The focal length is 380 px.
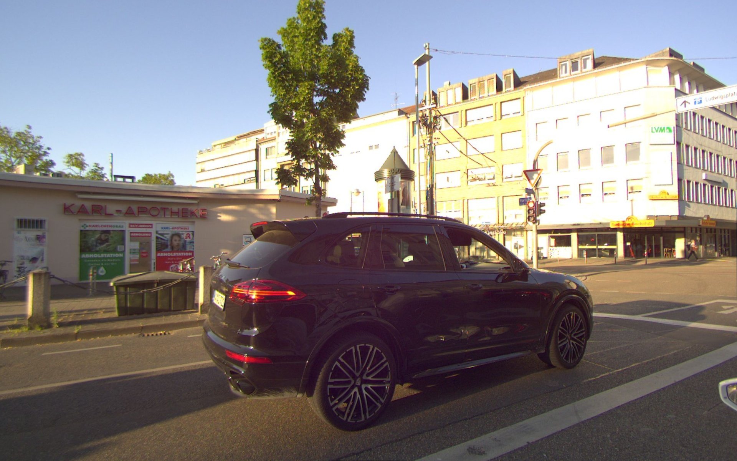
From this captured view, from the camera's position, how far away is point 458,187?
41.4 meters

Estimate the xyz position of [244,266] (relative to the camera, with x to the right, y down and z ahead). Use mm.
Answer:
(-972, 246, 2897)

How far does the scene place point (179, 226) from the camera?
56.6 ft

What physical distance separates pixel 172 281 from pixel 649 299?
11.5m

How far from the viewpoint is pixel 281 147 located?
1024cm

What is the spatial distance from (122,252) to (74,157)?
2772 cm

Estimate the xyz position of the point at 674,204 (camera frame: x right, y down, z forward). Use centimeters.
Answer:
(2586, -233, 3224)

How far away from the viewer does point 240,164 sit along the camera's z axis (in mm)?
62343

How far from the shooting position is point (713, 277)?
14170 mm

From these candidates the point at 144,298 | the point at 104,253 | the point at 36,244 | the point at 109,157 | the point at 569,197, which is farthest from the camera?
the point at 109,157

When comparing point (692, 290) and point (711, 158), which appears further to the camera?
point (711, 158)

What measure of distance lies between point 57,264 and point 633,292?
20.2m

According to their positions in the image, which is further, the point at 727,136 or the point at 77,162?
the point at 727,136

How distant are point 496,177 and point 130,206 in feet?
108

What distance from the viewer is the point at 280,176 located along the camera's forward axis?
10.6 meters

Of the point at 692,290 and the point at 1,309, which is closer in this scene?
the point at 1,309

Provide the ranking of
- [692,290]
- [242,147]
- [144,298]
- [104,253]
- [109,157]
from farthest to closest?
[242,147] → [109,157] → [104,253] → [692,290] → [144,298]

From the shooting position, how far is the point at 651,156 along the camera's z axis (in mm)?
31944

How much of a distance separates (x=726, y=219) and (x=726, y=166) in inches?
369

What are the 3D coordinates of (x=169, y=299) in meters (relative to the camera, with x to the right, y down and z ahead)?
(-4.59, 1.44, 8.61)

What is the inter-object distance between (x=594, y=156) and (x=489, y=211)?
10502mm

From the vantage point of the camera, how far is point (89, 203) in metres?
15.4

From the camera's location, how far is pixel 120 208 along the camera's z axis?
52.8ft
